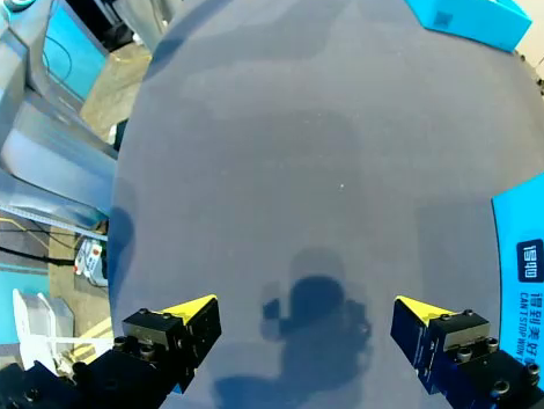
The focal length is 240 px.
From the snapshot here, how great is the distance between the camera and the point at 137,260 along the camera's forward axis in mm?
344

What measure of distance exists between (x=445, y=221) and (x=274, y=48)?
421 mm

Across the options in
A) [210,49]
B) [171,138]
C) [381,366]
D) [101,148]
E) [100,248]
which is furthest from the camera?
[100,248]

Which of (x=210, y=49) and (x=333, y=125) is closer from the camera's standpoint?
(x=333, y=125)

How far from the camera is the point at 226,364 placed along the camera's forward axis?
28.3 centimetres

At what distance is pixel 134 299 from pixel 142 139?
279 millimetres

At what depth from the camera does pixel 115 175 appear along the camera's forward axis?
0.396 meters

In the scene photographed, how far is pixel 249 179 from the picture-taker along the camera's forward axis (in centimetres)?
33.9

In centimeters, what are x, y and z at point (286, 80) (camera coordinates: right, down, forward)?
(1.9, -20.8, 37.2)

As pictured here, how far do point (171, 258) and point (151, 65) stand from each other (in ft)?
1.491

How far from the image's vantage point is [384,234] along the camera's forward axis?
0.285 meters

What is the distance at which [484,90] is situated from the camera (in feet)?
0.986

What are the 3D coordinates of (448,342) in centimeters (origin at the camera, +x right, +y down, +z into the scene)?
(5.8, 4.8, 5.7)

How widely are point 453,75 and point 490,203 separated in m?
0.256

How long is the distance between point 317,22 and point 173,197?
44.5 cm

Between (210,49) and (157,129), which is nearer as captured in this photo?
(157,129)

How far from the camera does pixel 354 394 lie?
0.786ft

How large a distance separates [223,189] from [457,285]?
0.357 metres

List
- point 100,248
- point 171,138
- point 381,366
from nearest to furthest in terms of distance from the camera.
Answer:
point 381,366 → point 171,138 → point 100,248

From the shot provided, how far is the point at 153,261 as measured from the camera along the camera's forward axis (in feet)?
1.110

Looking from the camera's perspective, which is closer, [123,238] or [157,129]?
[123,238]

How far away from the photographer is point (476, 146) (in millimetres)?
283

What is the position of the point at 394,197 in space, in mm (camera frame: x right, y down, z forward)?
(161, -10, 294)
